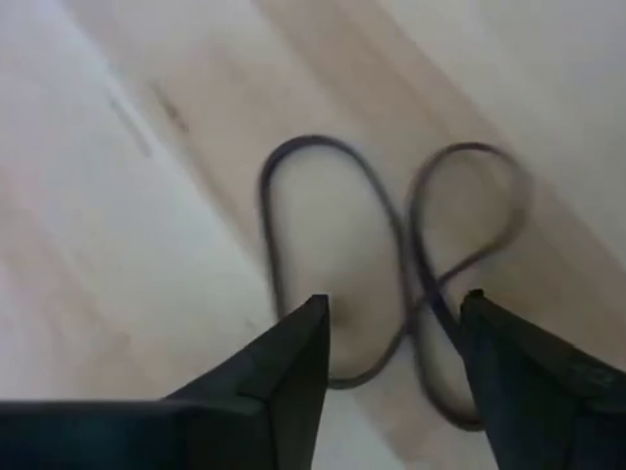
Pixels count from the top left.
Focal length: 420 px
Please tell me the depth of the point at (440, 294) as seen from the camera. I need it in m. 0.099 m
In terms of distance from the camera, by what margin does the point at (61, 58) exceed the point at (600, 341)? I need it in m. 0.034 m
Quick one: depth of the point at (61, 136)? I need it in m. 0.123 m
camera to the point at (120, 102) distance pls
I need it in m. 0.120 m
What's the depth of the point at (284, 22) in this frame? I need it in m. 0.110 m
